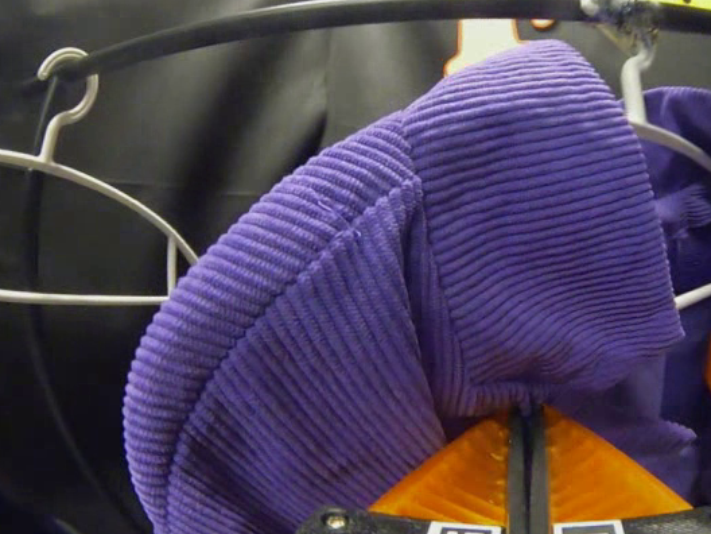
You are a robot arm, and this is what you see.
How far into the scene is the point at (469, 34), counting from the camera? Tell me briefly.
Around 63.0 centimetres.
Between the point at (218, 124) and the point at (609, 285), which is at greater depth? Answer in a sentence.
The point at (218, 124) is farther.
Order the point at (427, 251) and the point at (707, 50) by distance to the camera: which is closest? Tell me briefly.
the point at (427, 251)
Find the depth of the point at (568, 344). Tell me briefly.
11.0 centimetres, roughly.
